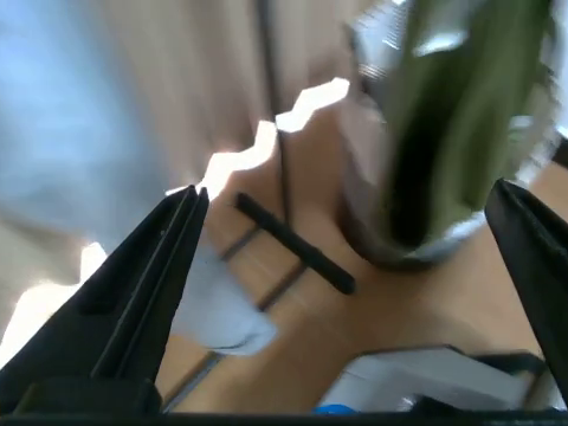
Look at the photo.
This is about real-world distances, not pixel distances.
The straight-line distance between point x=502, y=308 and point x=327, y=208 is 0.491 metres.
In the real scene, point x=256, y=366 and point x=322, y=141 are separated by 0.639 metres, point to point.
Point x=148, y=60 appears at a camera distance of 0.692 metres.
Point x=256, y=366 has a depth from the camera of 0.823 metres.
The z-distance from the camera to point x=413, y=331 is 0.838 metres.
The Euclidean distance from point x=148, y=60 to point x=413, y=331 measures 0.767 metres.
In this image, the depth of point x=502, y=308 is roughly 0.839 metres.
